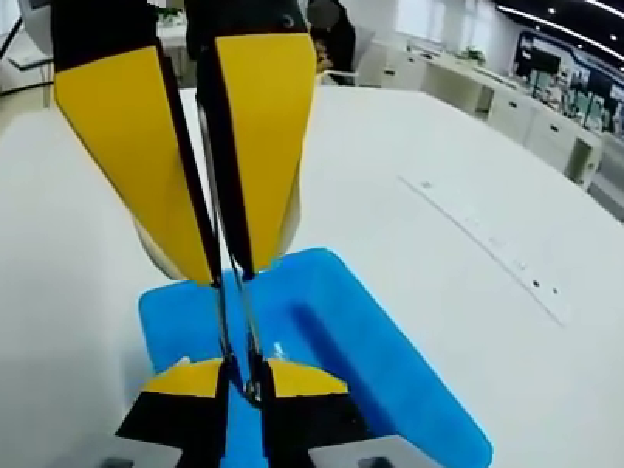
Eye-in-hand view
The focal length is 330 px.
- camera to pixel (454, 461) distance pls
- approx. 127 mm
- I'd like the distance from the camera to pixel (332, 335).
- approx. 208 mm
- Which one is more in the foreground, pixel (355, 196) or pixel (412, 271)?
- pixel (412, 271)
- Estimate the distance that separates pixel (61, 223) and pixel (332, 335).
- approx. 260 mm
